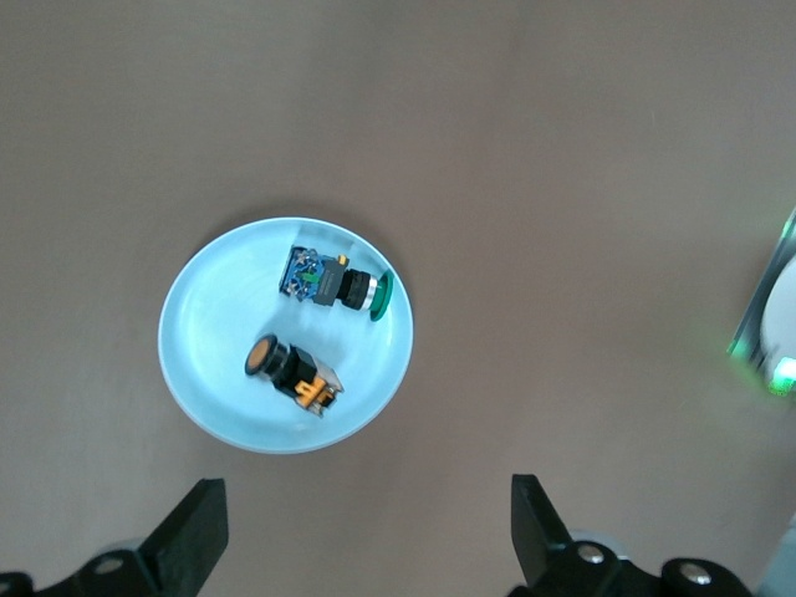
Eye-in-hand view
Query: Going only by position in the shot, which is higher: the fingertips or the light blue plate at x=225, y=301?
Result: the light blue plate at x=225, y=301
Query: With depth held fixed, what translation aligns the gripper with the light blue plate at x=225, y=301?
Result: 120 millimeters to the left, 47 millimeters up
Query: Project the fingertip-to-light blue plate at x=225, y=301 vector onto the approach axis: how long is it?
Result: ~194 millimeters
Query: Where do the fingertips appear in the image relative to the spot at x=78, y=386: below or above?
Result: below
